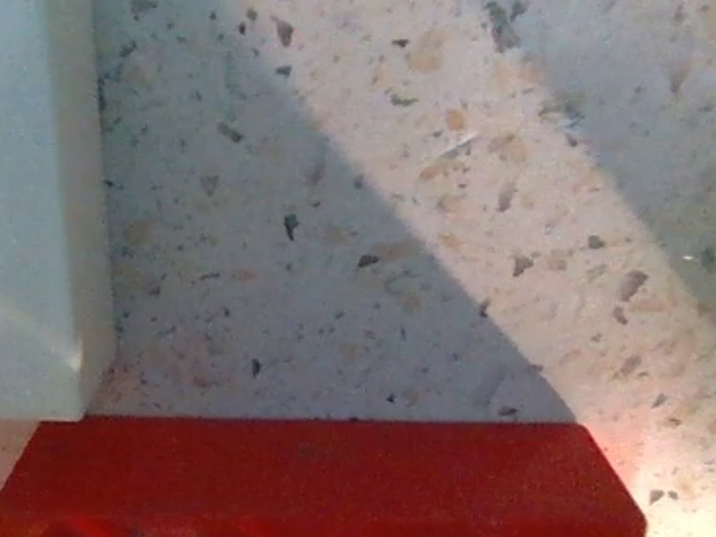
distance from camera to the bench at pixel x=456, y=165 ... 8.1 cm
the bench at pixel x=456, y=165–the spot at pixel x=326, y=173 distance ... 1.3 cm
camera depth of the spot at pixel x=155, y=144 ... 7.8 cm
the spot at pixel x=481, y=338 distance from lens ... 8.7 cm
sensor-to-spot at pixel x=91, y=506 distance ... 7.0 cm
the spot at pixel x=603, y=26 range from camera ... 7.7 cm
